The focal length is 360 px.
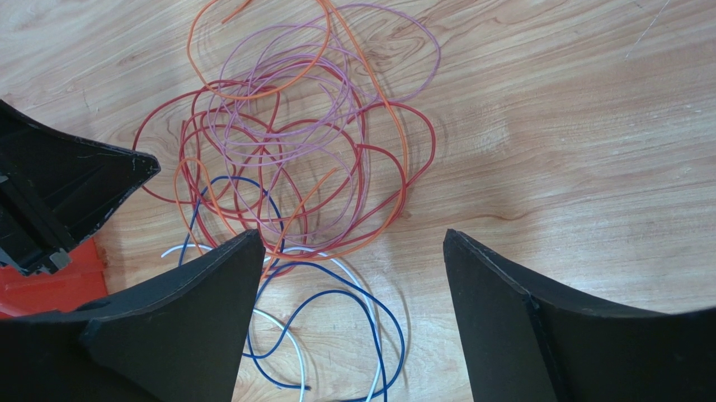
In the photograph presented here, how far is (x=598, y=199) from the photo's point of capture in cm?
18.0

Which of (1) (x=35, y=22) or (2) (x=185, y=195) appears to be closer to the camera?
(2) (x=185, y=195)

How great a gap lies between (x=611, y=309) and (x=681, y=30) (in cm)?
18.0

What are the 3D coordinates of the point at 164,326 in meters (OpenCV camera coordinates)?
(-0.039, 0.026, 0.075)

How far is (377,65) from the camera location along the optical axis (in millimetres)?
228

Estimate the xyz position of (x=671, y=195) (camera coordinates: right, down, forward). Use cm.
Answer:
(15.1, -0.2, 16.9)

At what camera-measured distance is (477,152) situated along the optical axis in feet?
0.666

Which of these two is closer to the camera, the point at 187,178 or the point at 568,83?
the point at 568,83

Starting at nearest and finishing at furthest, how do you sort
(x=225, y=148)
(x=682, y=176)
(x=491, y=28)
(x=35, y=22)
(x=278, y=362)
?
(x=682, y=176), (x=491, y=28), (x=278, y=362), (x=225, y=148), (x=35, y=22)

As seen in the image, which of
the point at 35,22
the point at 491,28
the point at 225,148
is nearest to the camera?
the point at 491,28

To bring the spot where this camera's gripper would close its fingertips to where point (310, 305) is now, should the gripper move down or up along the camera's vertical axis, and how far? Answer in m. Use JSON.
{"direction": "down", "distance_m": 0.053}

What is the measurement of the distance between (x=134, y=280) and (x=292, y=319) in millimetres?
166

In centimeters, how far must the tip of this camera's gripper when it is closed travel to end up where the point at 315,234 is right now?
9.4

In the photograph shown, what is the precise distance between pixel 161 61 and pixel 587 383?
347 mm

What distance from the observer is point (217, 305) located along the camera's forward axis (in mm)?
102

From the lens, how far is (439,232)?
0.210m

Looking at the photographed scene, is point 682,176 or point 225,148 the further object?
point 225,148

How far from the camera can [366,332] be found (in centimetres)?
22.4

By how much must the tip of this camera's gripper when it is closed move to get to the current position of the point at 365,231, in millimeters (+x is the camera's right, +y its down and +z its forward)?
(8, 3, 77)

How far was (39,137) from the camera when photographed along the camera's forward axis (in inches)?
6.93

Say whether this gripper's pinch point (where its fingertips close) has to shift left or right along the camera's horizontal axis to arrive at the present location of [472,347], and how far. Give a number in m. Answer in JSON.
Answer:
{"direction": "right", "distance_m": 0.038}

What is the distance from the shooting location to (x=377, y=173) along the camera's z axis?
225mm

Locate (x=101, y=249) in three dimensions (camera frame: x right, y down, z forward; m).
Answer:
(-0.226, 0.045, 0.321)

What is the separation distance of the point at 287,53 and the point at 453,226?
0.165 meters

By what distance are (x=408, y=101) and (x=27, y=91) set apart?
0.410 metres

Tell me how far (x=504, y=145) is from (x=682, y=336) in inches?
6.55

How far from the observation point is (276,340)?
9.78 inches
